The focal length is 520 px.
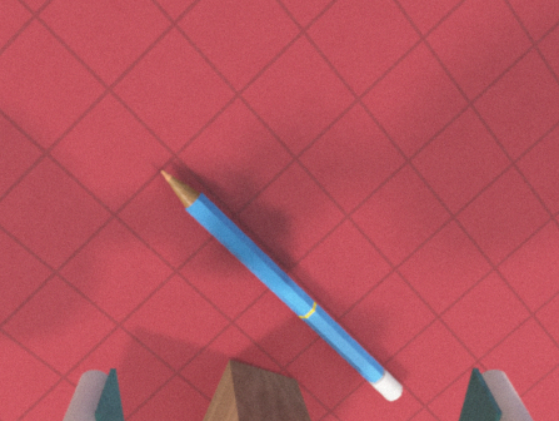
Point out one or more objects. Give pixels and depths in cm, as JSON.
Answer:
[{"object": "pencil", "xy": [284, 287], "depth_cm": 20.5}]

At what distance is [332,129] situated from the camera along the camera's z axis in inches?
7.93

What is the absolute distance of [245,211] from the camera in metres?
0.20

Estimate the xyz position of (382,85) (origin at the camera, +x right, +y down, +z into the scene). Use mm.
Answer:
(39, -47, 201)

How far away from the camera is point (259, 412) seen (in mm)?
188

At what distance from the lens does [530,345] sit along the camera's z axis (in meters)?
0.24

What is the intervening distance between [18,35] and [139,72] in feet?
0.13

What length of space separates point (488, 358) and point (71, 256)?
189 mm

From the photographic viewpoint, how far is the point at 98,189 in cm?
19.2

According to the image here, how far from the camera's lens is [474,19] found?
0.658 ft

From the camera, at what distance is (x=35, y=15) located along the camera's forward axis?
17.5 centimetres

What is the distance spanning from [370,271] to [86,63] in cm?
13.6

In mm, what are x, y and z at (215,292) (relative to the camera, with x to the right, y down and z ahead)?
(-26, 34, 209)

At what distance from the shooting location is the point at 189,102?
0.19 meters
